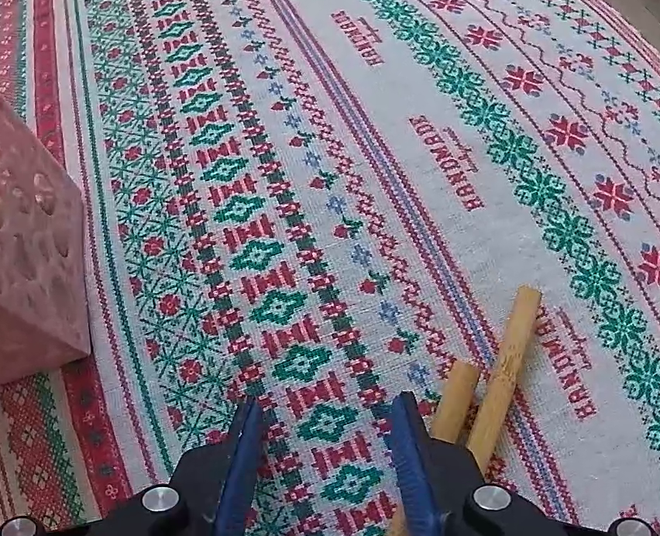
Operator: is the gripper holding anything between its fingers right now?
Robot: no, nothing
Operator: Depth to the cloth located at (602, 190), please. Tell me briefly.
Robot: Roughly 14.3 cm.
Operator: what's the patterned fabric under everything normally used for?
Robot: it's normally used to cover and decorate a table.
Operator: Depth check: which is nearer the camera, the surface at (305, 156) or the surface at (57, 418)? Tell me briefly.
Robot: Going with the surface at (57, 418).
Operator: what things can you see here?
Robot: patterned cloth, wooden sticks, pinkish block-like object, gripper fingers
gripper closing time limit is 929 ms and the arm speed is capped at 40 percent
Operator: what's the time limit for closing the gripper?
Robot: the gripper closing time limit is 929 ms.
